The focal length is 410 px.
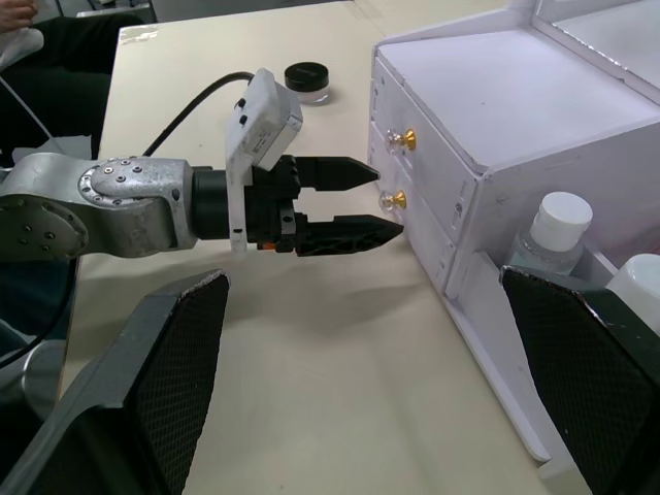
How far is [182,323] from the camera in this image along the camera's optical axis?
0.235 feet

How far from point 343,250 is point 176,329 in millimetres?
201

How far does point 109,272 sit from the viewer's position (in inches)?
12.22

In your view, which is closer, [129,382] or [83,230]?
[129,382]

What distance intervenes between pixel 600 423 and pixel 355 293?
22.4cm

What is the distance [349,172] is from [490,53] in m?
0.13

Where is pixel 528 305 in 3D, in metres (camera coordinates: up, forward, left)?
(-0.013, 0.092, -0.046)

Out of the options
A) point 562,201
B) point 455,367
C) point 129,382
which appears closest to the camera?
point 129,382

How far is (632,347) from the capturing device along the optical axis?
0.06 metres

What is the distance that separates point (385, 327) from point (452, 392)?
0.06m

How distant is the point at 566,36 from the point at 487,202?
181mm

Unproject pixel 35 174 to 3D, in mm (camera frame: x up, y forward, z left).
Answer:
(41, 227, 167)

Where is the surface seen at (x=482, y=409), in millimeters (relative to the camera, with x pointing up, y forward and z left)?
(-95, 235, -89)

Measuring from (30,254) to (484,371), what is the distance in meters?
0.28

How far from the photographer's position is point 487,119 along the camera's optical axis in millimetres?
228

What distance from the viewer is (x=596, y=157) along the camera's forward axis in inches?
7.98

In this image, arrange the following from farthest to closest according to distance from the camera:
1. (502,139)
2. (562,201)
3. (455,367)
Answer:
(455,367)
(502,139)
(562,201)

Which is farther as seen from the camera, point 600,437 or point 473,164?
point 473,164

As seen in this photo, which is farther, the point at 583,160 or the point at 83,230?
the point at 83,230

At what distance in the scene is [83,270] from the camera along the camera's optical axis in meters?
0.31

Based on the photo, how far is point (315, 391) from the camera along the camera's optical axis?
24.4cm

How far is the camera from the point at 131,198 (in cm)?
23.0

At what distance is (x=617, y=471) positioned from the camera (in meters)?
0.06
